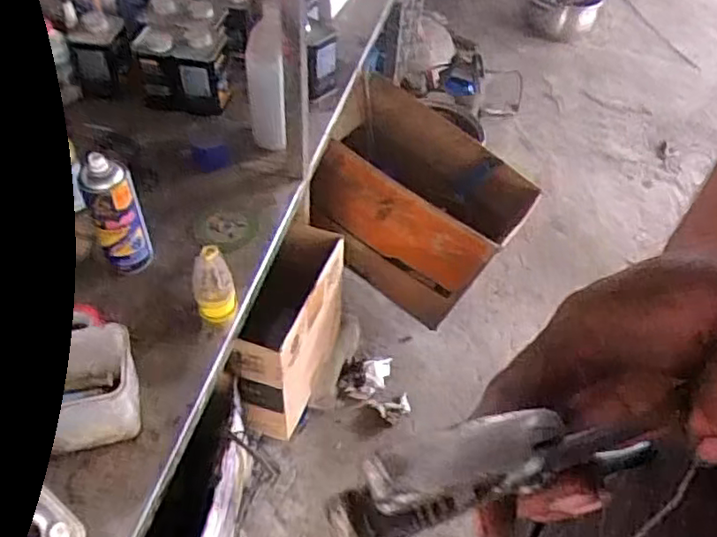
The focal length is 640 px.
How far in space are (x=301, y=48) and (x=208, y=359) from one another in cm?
48.9

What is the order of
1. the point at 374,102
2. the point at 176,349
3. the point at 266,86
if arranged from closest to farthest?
the point at 176,349, the point at 266,86, the point at 374,102

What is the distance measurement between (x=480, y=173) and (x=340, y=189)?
12.10 inches

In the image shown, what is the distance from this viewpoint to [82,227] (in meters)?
0.962

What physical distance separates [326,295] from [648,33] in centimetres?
190.1

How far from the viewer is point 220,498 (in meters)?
0.822

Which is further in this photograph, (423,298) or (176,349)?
(423,298)

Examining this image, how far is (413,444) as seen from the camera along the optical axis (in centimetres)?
129.6

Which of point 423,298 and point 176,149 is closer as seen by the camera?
point 176,149

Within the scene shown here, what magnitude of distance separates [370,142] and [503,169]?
274 mm

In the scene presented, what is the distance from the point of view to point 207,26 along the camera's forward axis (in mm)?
1111

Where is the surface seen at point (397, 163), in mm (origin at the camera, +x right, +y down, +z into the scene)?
(80, -214, 1310)

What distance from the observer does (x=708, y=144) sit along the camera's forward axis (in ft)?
6.497

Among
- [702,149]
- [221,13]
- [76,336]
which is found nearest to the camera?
[76,336]

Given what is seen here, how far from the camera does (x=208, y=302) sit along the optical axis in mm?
825

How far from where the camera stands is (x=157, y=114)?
112.0cm

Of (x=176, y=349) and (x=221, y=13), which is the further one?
(x=221, y=13)

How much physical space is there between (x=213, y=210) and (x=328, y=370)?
521mm

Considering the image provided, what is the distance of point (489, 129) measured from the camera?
185.6 centimetres

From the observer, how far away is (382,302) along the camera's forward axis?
58.48 inches

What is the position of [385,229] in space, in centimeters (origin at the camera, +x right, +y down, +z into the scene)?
(5.2, -7.5, 123.0)

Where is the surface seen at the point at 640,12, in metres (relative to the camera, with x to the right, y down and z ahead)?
(1.047, -0.948, 2.380)

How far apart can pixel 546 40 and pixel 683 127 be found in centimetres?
52.2
